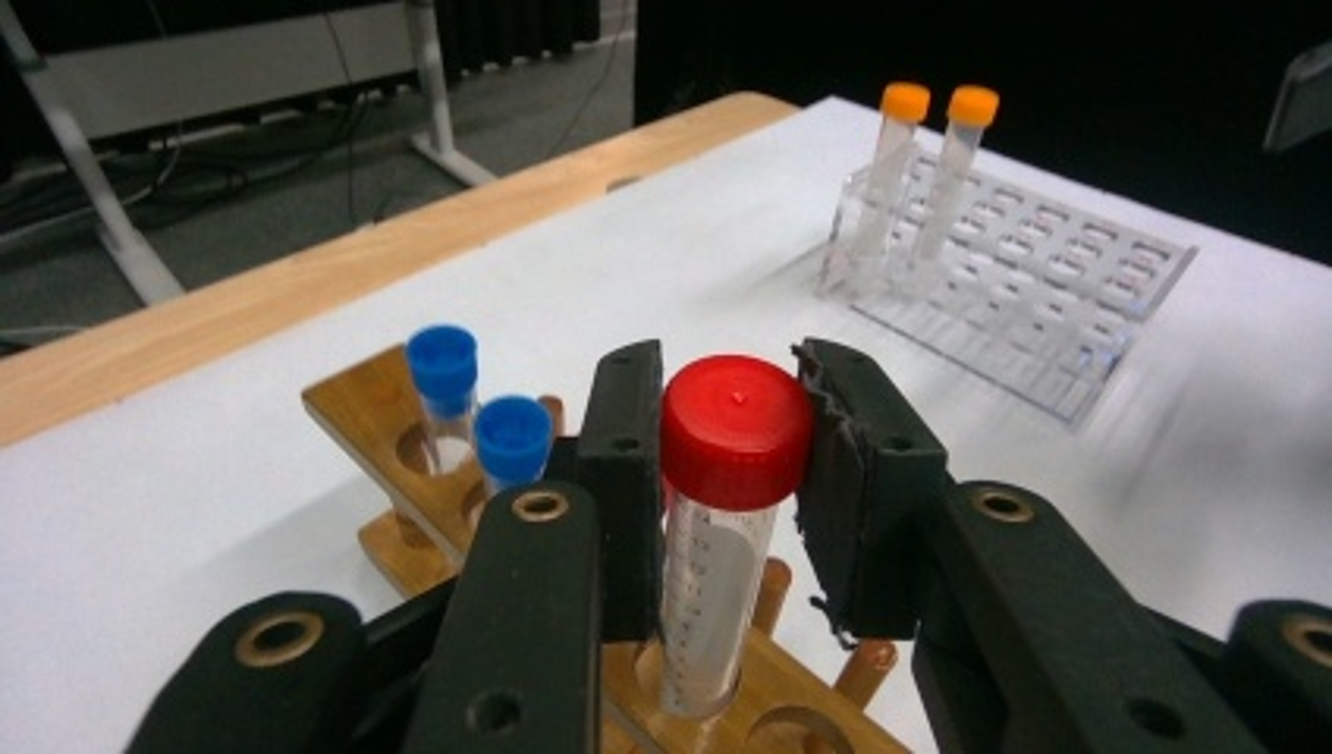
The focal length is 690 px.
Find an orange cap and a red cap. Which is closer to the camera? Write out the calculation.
Orange cap: pixel (972, 105), depth ≈ 32.3 cm
Red cap: pixel (736, 416), depth ≈ 8.4 cm
Comparison: 8.4 < 32.3
Closer: red cap
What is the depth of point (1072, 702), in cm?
4.7
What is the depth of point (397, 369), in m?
0.210
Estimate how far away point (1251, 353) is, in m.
0.385
